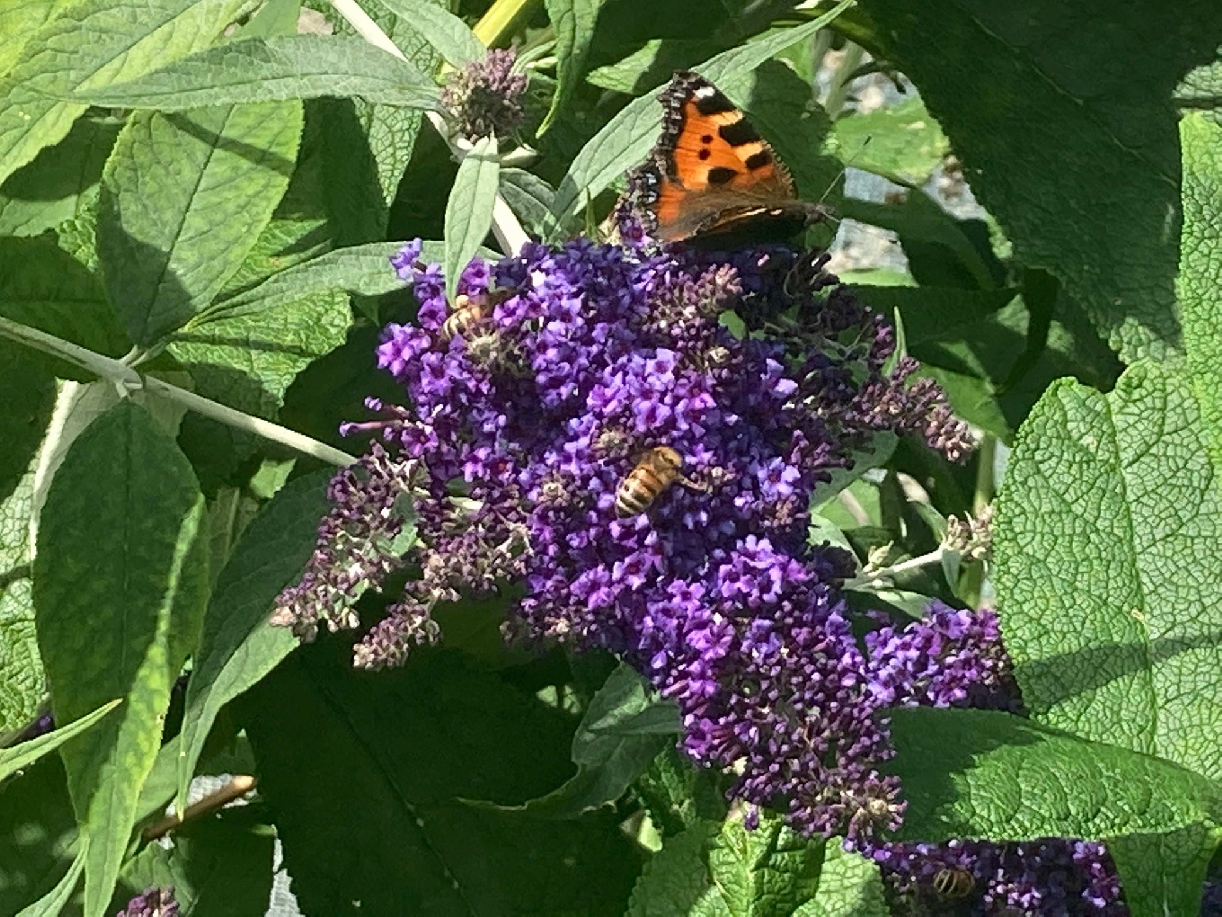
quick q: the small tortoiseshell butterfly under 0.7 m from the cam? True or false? True
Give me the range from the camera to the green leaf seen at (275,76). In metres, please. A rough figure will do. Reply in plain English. The image puts the green leaf seen at (275,76) at a depth of 0.42 m.
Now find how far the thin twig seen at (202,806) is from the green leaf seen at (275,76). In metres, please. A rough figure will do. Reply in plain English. Measured in 3D, the distance from the green leaf seen at (275,76) to the thin twig seen at (202,806) is 0.19 m.
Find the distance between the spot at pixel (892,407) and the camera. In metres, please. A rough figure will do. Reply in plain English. The spot at pixel (892,407) is at a depth of 0.41 m.
